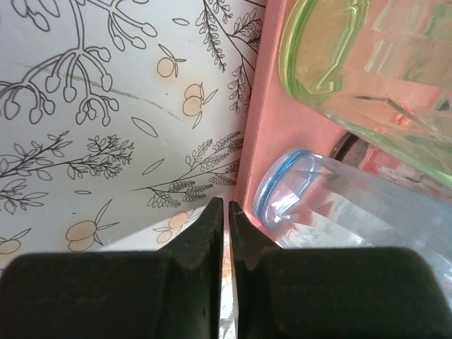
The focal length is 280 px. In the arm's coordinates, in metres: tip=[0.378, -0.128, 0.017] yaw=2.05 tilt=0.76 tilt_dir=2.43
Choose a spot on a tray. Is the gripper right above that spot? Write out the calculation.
Tray: at (265, 120)
Spot straight below the gripper: (216, 197)
Gap right in the image: about 0.032 m
Gap up in the image: about 0.038 m
Image right, in the arm's axes = (cos(yaw), sin(yaw)) = (cos(2.05), sin(2.05)) = (-0.461, 0.887)
Image up, in the arm's axes = (-sin(yaw), cos(yaw)) = (-0.887, -0.461)
Move = gap right * image right + gap up * image up = 0.032 * (-0.461, 0.887) + 0.038 * (-0.887, -0.461) = (-0.048, 0.011) m
New position = tip + move = (0.378, -0.128) + (-0.048, 0.011) = (0.330, -0.117) m
Distance to move = sqrt((-0.048)^2 + 0.011^2) = 0.049 m
Lined up (within 0.02 m)? 0.049 >= 0.02, so no
